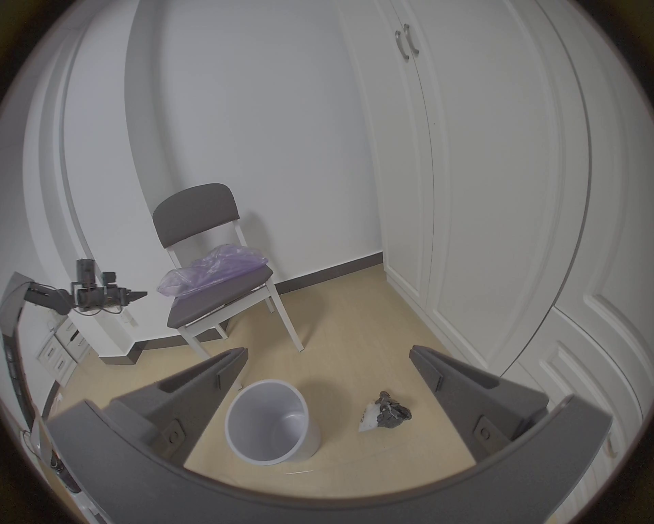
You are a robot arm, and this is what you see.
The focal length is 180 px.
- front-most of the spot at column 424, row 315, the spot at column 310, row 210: spot at column 424, row 315
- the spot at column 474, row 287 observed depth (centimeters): 40.4
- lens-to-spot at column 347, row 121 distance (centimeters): 82.9
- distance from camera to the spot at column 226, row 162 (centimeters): 79.1
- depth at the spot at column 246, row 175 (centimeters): 84.9
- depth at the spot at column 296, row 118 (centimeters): 77.5
